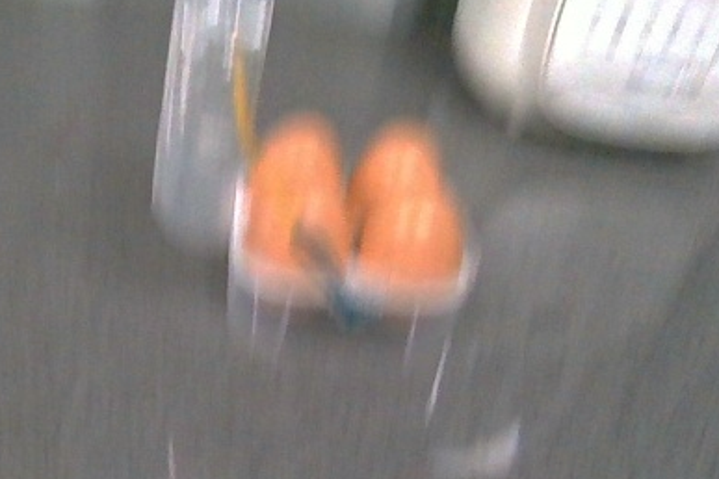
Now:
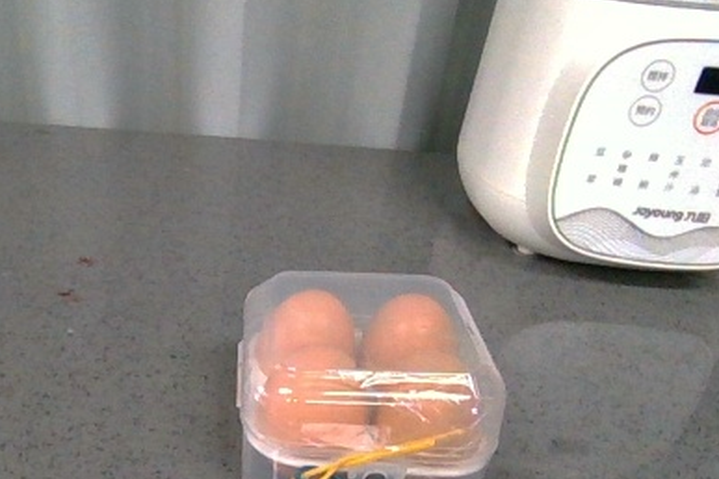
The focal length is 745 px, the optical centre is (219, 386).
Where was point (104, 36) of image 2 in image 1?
out of view
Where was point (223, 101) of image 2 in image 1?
out of view
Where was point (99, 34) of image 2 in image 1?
out of view
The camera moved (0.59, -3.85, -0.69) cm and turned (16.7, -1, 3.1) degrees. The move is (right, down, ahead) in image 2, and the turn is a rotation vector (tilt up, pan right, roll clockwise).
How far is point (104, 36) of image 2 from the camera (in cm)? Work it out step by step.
In image 1: out of view, so can't triangulate
Depth: about 68.0 cm
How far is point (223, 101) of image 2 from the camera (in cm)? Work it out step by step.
In image 1: out of view, so can't triangulate
Depth: about 70.8 cm
